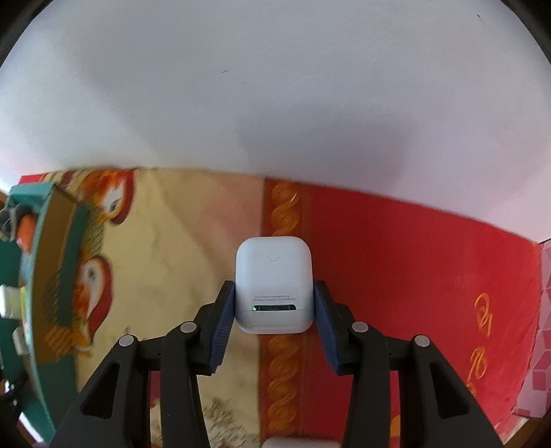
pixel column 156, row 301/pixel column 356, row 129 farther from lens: Pixel column 156, row 301.
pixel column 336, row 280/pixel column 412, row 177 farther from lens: Pixel column 336, row 280.
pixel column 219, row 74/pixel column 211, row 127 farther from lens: Pixel column 211, row 127.
